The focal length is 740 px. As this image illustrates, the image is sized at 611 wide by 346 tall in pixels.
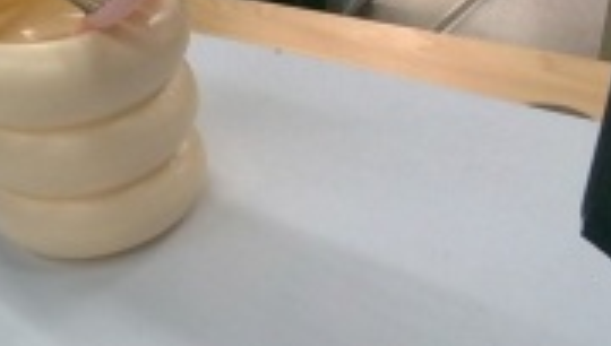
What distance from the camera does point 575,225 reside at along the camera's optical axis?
0.32 m

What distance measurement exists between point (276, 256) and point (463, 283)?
70 millimetres

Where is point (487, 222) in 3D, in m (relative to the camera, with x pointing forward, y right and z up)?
(0.320, 0.071, -0.019)

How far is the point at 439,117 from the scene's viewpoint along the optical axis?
0.39 m

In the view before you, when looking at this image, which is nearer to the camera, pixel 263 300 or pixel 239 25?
pixel 263 300

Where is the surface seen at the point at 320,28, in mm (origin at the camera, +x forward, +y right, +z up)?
(522, 10, 101)

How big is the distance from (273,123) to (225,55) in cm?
8.6

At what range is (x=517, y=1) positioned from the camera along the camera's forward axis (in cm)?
227.1

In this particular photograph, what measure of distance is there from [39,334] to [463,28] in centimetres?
198.2

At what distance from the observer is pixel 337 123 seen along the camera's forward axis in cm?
38.3

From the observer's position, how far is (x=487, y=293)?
28.7 cm

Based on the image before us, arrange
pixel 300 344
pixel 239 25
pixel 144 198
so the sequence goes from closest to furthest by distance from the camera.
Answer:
pixel 300 344 → pixel 144 198 → pixel 239 25

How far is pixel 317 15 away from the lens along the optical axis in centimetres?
54.1

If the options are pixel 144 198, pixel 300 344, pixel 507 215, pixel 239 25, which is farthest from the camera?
pixel 239 25

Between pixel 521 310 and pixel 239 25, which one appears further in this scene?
pixel 239 25

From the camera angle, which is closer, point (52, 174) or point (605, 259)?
point (52, 174)

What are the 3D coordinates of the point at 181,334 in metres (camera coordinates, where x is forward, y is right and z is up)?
(0.271, -0.045, -0.058)

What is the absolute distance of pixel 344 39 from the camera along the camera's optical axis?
1.661 ft

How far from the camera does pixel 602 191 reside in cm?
9.9

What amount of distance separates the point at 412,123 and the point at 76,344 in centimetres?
19.8

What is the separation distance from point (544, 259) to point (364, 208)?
0.234 ft

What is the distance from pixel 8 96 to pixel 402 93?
220 mm

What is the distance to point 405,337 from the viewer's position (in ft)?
0.89
